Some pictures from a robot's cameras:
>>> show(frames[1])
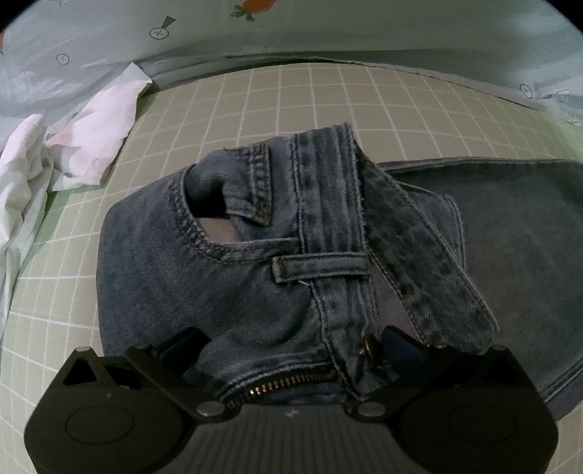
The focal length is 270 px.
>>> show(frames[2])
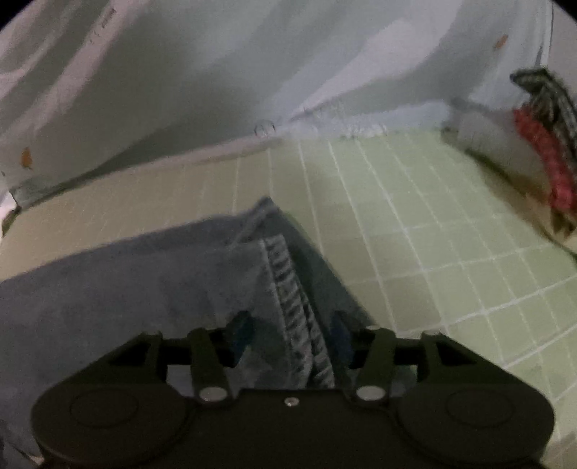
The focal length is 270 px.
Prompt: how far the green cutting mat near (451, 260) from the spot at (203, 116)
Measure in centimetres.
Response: I'd say 33.6 centimetres.

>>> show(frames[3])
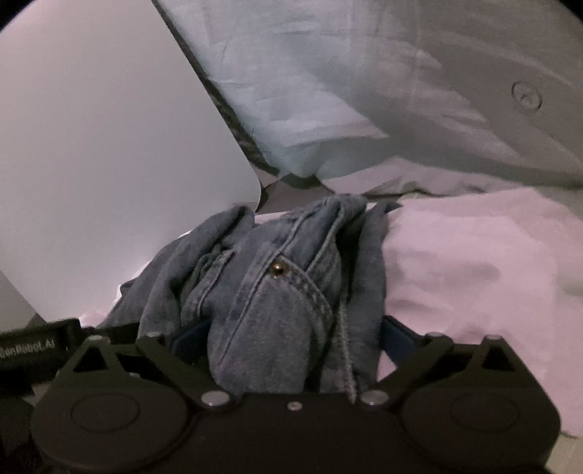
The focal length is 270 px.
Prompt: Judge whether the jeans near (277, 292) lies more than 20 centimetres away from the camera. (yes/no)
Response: no

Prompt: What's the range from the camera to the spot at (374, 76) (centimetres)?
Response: Looks like 25.0 centimetres.

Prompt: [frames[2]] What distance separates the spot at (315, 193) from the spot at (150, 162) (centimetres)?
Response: 26.0 centimetres

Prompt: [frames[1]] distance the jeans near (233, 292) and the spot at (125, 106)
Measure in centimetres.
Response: Estimated: 34.7 centimetres.

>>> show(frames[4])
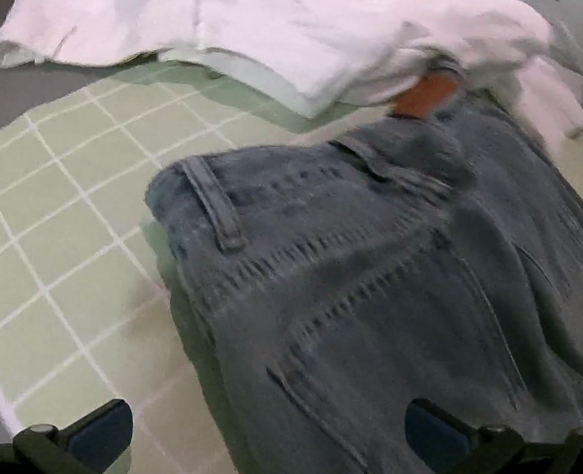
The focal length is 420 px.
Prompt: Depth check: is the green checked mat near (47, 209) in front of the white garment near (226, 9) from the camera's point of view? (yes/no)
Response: yes

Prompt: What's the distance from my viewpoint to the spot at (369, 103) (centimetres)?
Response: Approximately 31.5 centimetres.

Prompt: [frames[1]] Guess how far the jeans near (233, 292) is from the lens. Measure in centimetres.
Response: The depth is 13.6 centimetres.

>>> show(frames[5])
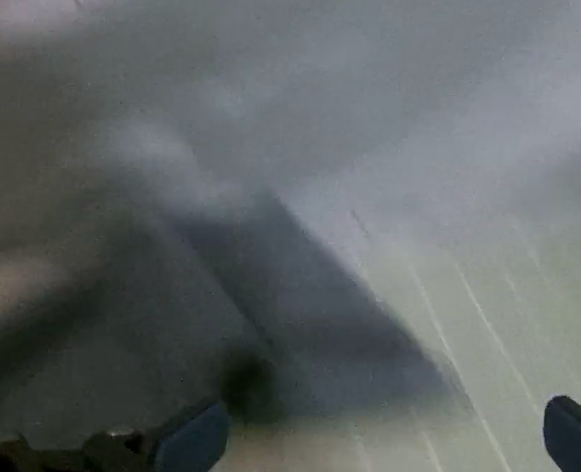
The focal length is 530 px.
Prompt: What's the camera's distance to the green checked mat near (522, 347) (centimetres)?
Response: Around 33.3 centimetres.

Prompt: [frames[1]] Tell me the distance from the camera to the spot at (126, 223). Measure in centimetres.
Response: Roughly 15.5 centimetres from the viewpoint.

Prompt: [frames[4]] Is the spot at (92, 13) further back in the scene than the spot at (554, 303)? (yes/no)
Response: yes

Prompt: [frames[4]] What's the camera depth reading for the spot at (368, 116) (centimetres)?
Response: About 31.4 centimetres from the camera.

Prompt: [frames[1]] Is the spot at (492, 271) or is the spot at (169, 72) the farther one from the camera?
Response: The spot at (169, 72) is further away.

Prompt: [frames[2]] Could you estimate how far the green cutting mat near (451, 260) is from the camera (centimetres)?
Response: Around 19.1 centimetres.

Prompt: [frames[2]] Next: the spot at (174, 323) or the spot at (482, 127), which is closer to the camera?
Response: It's the spot at (174, 323).

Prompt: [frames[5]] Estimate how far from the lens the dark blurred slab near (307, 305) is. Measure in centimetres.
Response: Roughly 37.9 centimetres.

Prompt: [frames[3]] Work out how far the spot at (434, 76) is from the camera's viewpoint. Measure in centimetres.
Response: Roughly 20.6 centimetres from the viewpoint.

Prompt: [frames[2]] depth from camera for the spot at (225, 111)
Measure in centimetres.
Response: Looks like 31.5 centimetres.

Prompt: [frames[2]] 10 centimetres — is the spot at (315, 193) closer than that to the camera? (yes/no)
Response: no

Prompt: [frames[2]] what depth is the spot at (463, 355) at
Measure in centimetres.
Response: The depth is 6.8 centimetres.

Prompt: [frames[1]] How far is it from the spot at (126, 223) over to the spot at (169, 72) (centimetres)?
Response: Approximately 32.2 centimetres.

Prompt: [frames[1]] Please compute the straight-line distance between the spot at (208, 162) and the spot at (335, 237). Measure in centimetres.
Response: About 8.8 centimetres apart.

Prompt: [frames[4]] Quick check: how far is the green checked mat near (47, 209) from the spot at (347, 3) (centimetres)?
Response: Straight line: 29.5 centimetres.

